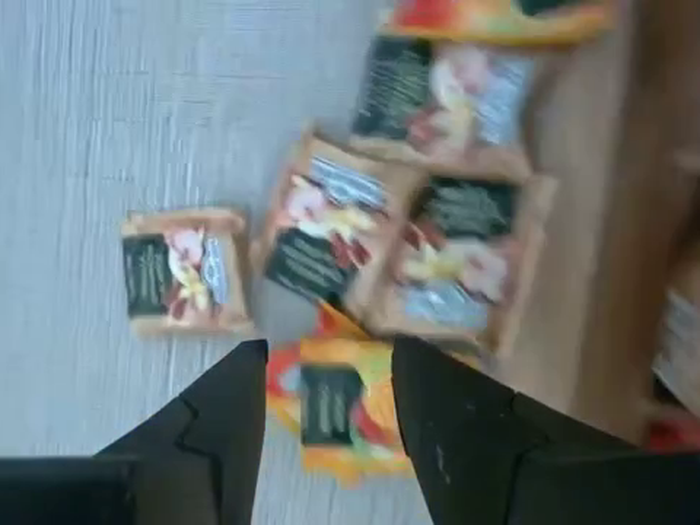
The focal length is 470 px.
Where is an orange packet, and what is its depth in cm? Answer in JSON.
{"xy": [334, 406], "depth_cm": 20.9}
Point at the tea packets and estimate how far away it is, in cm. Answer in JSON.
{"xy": [324, 241], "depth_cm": 21.4}
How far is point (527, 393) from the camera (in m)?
0.20
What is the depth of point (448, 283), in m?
0.20
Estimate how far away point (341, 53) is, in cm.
20.5
